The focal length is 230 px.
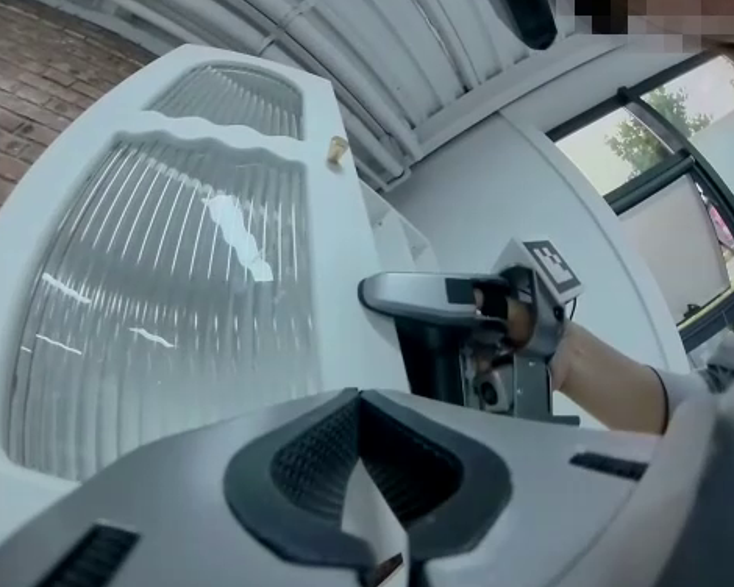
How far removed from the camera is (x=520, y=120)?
3.651 feet

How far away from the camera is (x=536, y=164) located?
3.417ft

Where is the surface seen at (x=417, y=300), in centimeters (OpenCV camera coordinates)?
(3.1, 0.4, 14.4)

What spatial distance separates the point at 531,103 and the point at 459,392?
1.937 m

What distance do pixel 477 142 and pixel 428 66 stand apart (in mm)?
579

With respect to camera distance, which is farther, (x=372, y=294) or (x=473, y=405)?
(x=473, y=405)

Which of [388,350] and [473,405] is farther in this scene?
[473,405]

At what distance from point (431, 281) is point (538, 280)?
0.083 metres

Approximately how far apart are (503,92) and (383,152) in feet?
3.051

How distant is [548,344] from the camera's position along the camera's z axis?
13.9 centimetres

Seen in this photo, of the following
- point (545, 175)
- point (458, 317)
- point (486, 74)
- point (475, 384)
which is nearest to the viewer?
point (458, 317)

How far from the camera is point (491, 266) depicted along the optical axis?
3.674ft

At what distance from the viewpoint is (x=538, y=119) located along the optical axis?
118.3 cm

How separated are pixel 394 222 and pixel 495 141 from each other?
112.1 centimetres

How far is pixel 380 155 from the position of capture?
119.1 centimetres

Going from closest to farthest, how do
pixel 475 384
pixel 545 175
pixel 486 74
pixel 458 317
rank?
pixel 458 317, pixel 475 384, pixel 545 175, pixel 486 74

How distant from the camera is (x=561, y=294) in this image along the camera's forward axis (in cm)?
14.6

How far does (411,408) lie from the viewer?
8.6 cm

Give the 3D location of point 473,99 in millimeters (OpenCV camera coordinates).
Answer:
(724, -1280, 1207)

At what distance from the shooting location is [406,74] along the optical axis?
110.0 centimetres

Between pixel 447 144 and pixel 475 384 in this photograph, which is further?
pixel 447 144

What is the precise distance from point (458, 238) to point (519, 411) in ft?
4.144

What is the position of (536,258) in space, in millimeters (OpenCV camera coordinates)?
(131, -26, 160)
